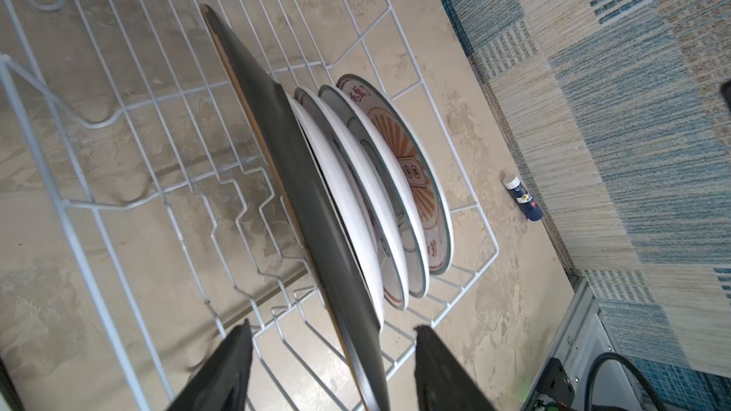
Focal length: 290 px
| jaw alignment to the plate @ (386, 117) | 4.1 centimeters to the right, 2.7 centimeters up |
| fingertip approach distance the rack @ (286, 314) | 15.8 centimeters |
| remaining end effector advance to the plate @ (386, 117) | 14.7 centimeters |
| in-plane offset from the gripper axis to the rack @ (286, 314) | 4.7 centimeters to the left, 17.7 centimeters down |
